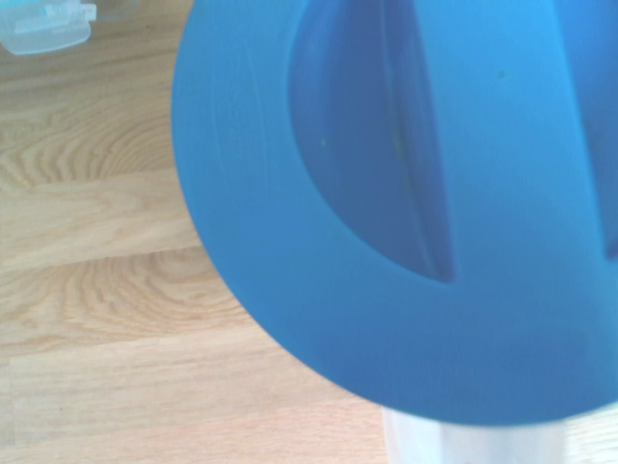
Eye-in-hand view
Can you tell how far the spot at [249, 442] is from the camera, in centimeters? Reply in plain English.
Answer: The camera is separated from the spot at [249, 442] by 34 cm.
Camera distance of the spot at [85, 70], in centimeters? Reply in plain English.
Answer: From the viewpoint of this photo, the spot at [85, 70] is 37 cm away.
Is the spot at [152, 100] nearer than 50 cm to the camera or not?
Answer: Yes.
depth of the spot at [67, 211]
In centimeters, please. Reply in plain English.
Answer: The depth of the spot at [67, 211] is 36 cm.
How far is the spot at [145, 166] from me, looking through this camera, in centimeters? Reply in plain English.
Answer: The estimated depth of the spot at [145, 166] from the camera is 36 cm.
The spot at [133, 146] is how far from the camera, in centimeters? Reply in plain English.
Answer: The spot at [133, 146] has a depth from the camera of 36 cm.
